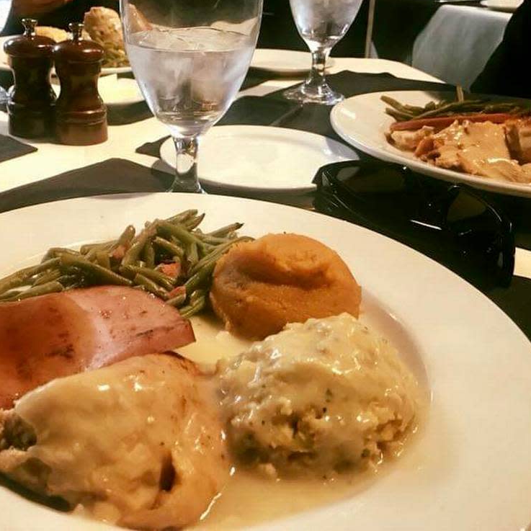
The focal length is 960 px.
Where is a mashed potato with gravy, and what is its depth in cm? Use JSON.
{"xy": [318, 399], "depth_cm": 39.9}
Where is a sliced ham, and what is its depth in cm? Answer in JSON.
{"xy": [40, 348], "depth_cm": 42.5}
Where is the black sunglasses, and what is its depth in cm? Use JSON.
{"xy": [421, 216], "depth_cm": 55.3}
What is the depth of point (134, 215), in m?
0.55
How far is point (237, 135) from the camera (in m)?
0.73
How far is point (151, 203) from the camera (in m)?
0.56
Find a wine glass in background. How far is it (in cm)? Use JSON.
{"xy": [189, 34], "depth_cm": 56.6}
